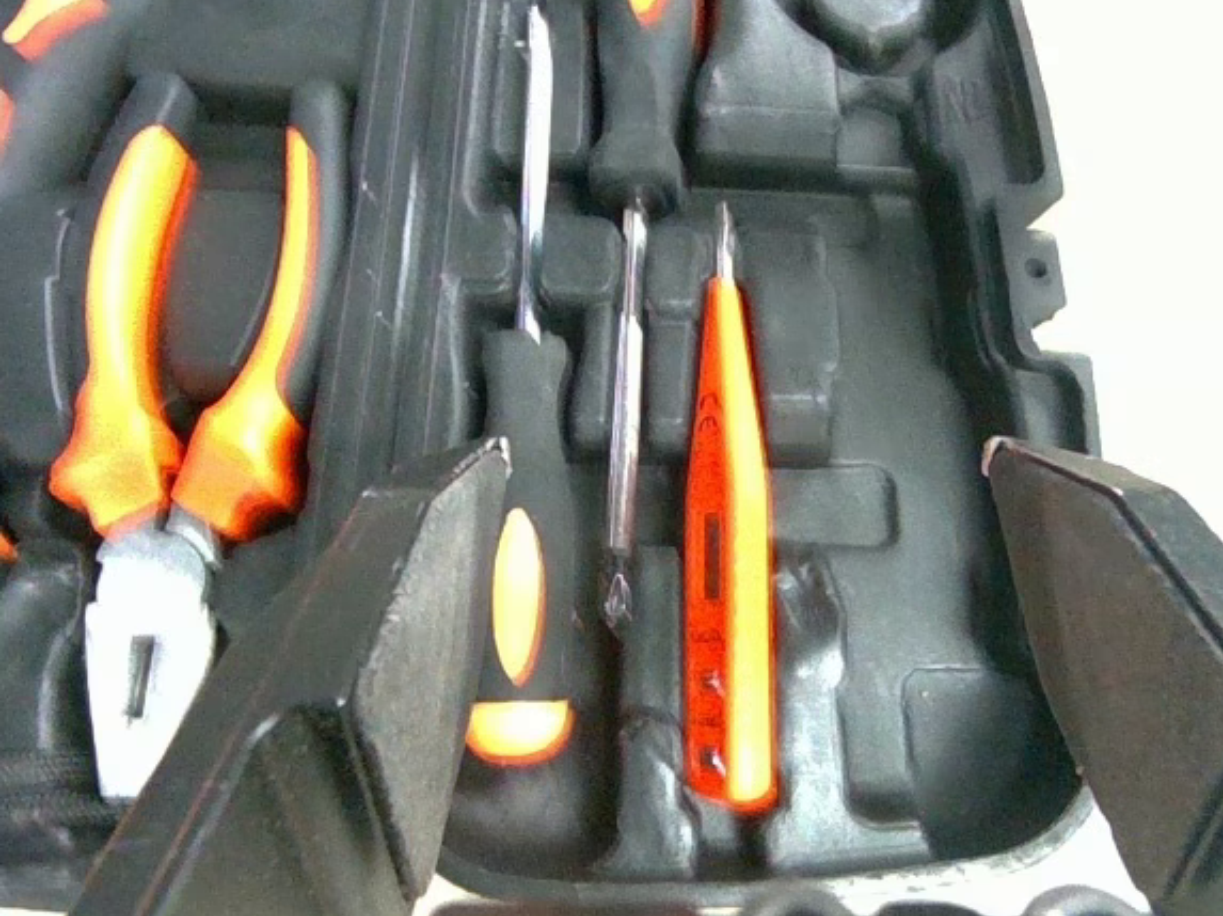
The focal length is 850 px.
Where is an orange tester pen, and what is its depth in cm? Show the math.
Location: (726, 549)
Opposite edges: (729, 212), (729, 808)
Size in pixels = 808 − 212 = 596 px
True size ≈ 11.2 cm
Distance from the camera = focal length × true size ÷ size in pixels = 850 × 11.2 ÷ 596 = 16.0 cm
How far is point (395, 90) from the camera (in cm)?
16.8
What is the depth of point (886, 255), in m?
0.185
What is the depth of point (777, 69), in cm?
18.8
